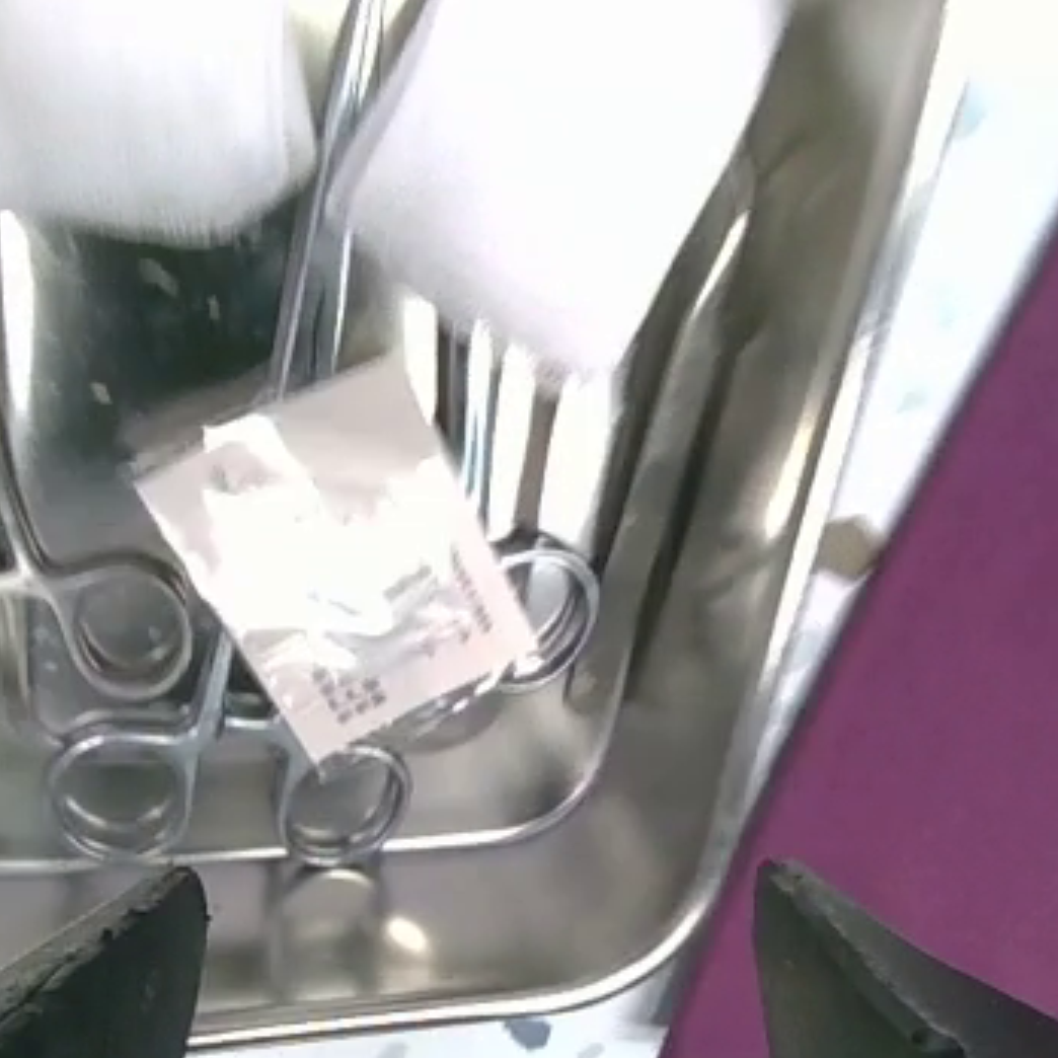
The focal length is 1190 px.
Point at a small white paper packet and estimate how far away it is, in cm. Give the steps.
Position in the image: (342, 567)
Opposite edges: (263, 409), (406, 712)
Apparent size = sqrt((406 - 263)**2 + (712 - 409)**2) = 335 px
Physical size ~ 6.2 cm
Depth = focal length * physical size / apparent size = 1190 * 6.2 / 335 = 22.0 cm
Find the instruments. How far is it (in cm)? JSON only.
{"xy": [10, 627], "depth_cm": 20.4}
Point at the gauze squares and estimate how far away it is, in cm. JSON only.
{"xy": [101, 65], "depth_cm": 16.6}
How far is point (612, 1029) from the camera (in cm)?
30.7
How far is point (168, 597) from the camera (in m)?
0.210
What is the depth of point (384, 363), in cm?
19.9
